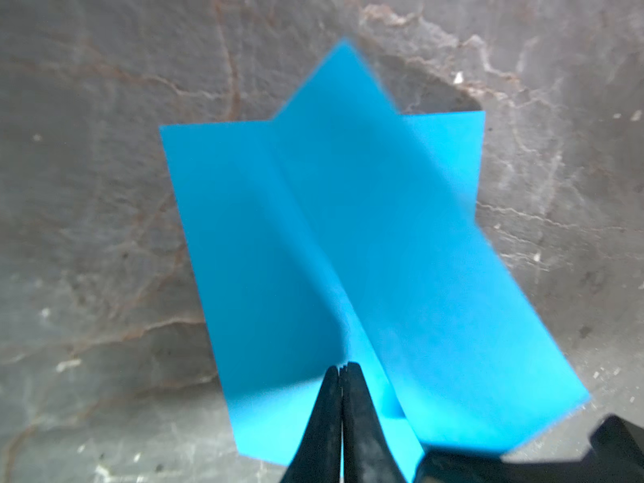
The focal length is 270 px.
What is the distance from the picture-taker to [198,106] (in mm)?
64

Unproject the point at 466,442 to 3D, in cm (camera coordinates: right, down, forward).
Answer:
(5.4, 7.0, 9.9)

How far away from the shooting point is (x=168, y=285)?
76 mm

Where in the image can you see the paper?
(334,230)

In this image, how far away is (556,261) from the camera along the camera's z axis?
0.425 ft

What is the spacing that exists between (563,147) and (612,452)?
0.124 m

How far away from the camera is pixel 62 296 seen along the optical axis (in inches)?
2.73

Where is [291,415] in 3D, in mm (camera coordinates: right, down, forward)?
(-10, 58, 100)

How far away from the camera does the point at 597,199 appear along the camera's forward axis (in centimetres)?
12.5

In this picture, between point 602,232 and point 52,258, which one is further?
point 602,232

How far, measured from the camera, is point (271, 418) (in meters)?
0.099

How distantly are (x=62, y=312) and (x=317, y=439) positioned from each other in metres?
0.067

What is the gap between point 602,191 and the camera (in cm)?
12.4

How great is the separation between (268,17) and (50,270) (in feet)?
0.241

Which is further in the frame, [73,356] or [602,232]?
[602,232]

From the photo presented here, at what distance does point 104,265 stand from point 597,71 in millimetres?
180

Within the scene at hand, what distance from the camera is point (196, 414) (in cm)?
9.2

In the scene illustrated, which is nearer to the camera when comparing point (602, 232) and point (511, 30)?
point (511, 30)
